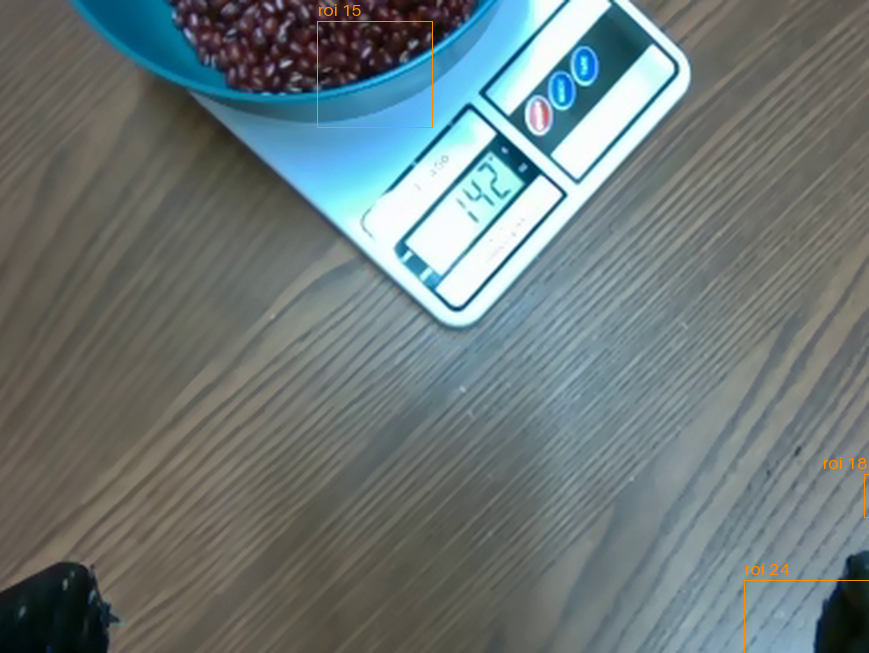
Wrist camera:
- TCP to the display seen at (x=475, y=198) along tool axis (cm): 23.5
